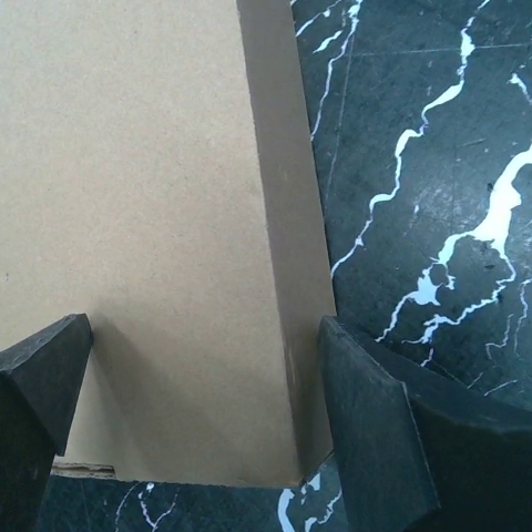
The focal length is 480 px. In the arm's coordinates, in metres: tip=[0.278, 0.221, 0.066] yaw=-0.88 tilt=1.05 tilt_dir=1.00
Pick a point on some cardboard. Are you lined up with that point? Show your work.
Cardboard: at (92, 180)
Spot straight below the gripper: (200, 327)
Gap right in the image ≈ -0.029 m
Gap up in the image ≈ 0.046 m
Image right, in the arm's axes = (cos(yaw), sin(yaw)) = (cos(-0.88), sin(-0.88)) = (0.637, -0.771)
Image up, in the arm's axes = (-sin(yaw), cos(yaw)) = (0.771, 0.637)
Move = gap right × image right + gap up × image up = -0.029 × (0.637, -0.771) + 0.046 × (0.771, 0.637) = (0.017, 0.052) m
Target = tip + move = (0.278, 0.221) + (0.017, 0.052) = (0.295, 0.273) m
Length of the move = √(0.017² + 0.052²) = 0.055 m
Lined up (within 0.02 m)? 0.055 ≥ 0.02, so no
